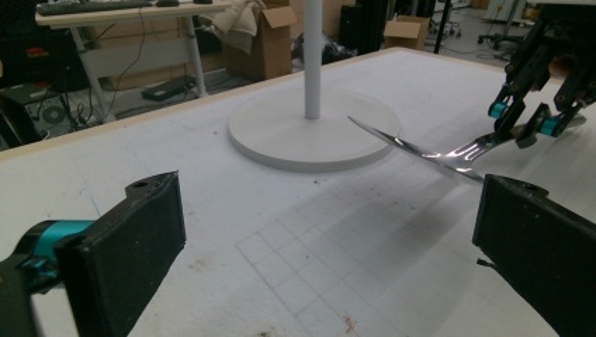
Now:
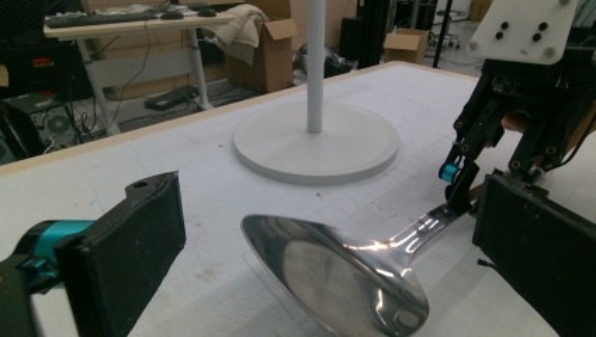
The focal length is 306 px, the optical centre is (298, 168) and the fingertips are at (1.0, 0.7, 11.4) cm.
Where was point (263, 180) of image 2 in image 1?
[259, 167]
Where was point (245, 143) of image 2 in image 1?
[240, 130]
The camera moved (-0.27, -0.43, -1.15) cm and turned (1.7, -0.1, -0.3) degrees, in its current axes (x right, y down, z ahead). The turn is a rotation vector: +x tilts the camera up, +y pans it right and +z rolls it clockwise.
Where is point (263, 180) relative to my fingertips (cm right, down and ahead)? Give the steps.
In image 1: (259, 167)
Lens distortion: small
With the camera's turn undone = (259, 167) rotated by (-1.7, 0.1, 0.3) degrees = (260, 176)
Shift in y = 176 - 180 = -4 px, too small to triangulate
Depth: about 32.3 cm
Right of the camera = (x - centre x) * depth / focal length = (263 - 298) * 32.3 / 306 = -3.7 cm
Down from the camera = (y - centre y) * depth / focal length = (180 - 168) * 32.3 / 306 = 1.3 cm
From the fingertips = (right, down, depth) - fingertips = (-3.7, 1.3, 32.3) - (1.0, 0.7, 11.4) = (-4.7, 0.6, 20.9) cm
Is that point where the fingertips would close? no
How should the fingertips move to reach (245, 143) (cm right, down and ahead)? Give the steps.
In image 1: (240, 130)
Lens distortion: small
With the camera's turn undone = (240, 130) rotated by (-1.7, 0.1, 0.3) degrees = (241, 139)
Shift in x = 241 - 245 = -4 px, too small to triangulate
Depth: about 36.7 cm
Right of the camera = (x - centre x) * depth / focal length = (245 - 298) * 36.7 / 306 = -6.4 cm
Down from the camera = (y - centre y) * depth / focal length = (143 - 168) * 36.7 / 306 = -3.0 cm
From the fingertips = (right, down, depth) - fingertips = (-6.4, -3.0, 36.7) - (1.0, 0.7, 11.4) = (-7.4, -3.7, 25.3) cm
Is that point where the fingertips would close? no
